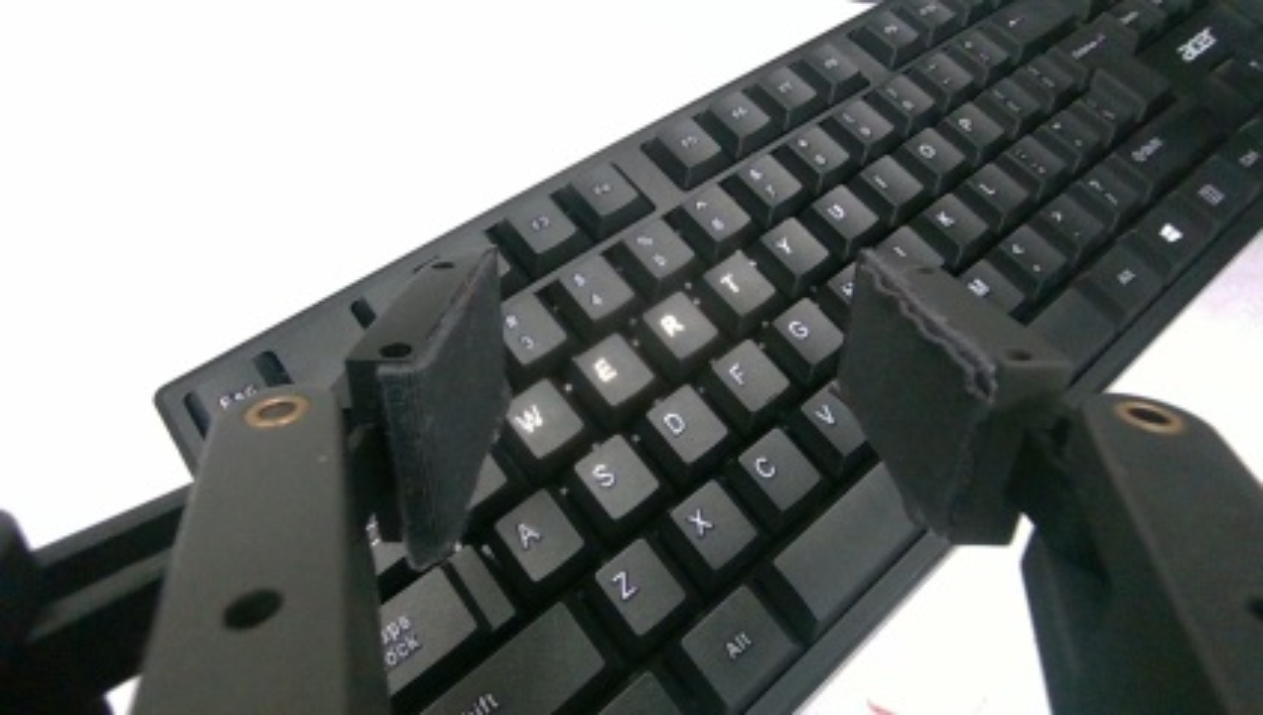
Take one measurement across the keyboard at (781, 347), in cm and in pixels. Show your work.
Actual size ≈ 13.2 cm
Edge pixels: (662, 121), (910, 590)
Size in the image = √((910 − 662)² + (590 − 121)²) = 531 px
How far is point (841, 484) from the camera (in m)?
0.140
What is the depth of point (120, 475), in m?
0.141
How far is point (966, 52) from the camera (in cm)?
20.3
